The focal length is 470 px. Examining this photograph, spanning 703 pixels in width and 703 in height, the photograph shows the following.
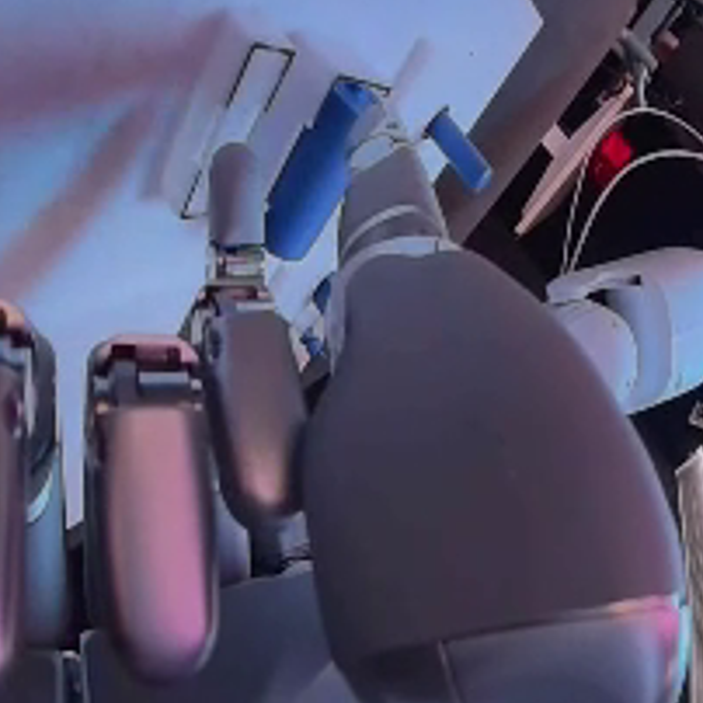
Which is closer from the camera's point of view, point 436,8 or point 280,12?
point 280,12

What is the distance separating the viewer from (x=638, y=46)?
1020 millimetres

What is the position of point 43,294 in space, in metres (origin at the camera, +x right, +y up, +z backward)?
(-0.099, 0.013, -0.131)

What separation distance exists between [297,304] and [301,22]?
0.19 metres

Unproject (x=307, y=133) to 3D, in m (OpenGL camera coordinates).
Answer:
(-0.014, 0.058, -0.149)

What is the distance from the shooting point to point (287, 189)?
0.534ft

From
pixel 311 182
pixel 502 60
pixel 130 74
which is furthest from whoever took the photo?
pixel 502 60

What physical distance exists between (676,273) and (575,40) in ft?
0.69

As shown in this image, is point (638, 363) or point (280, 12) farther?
point (638, 363)

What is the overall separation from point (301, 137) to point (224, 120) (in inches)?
1.26

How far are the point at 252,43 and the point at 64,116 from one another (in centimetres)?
5.1

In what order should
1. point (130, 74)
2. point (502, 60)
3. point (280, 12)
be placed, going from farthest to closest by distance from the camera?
point (502, 60)
point (280, 12)
point (130, 74)

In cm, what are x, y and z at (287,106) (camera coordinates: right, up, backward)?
(-2.0, 6.1, -13.7)

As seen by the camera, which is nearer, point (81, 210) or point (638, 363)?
point (81, 210)

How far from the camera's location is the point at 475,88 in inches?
10.98

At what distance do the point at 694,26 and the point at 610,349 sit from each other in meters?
1.34

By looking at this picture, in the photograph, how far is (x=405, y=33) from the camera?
0.18 m

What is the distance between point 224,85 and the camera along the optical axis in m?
0.12

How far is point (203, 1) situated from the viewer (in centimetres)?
10.2

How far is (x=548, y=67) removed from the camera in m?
0.39

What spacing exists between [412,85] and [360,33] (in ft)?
0.21

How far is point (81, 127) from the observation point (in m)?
0.10

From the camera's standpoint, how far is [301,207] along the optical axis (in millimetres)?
166
